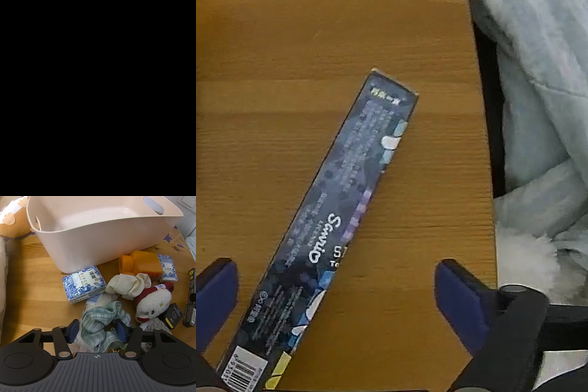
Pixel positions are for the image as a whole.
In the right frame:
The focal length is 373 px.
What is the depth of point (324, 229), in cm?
15.0
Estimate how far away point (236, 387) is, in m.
0.128
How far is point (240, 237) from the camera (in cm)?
15.6
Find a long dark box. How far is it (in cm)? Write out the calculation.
Pixel: (327, 224)
Edges: (288, 228), (344, 255)
Size in pixels = √((344 - 288)² + (255 - 228)²) = 62 px
True size ≈ 2.5 cm
Depth = focal length × true size / size in pixels = 373 × 2.5 / 62 = 15.0 cm
